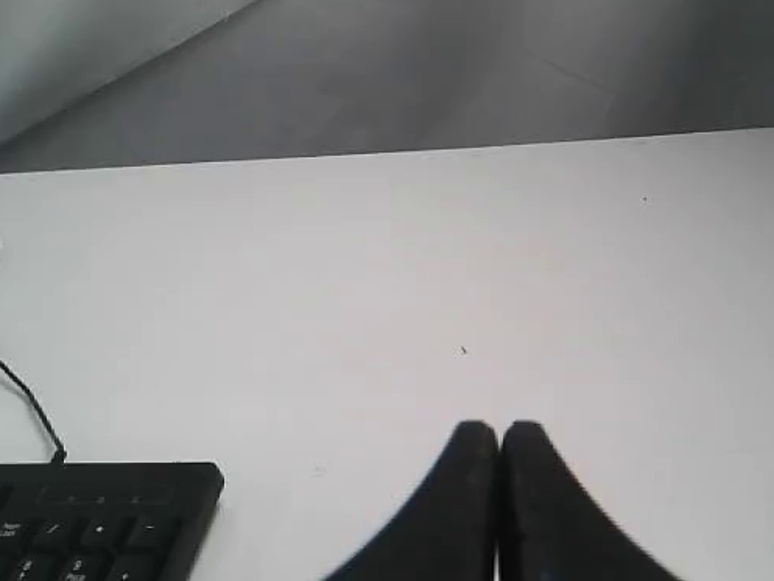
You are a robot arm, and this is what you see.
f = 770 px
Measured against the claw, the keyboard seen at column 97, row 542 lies left.
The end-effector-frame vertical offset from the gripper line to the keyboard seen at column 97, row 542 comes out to 0.122 meters down.
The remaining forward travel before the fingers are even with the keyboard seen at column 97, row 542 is 0.154 meters.
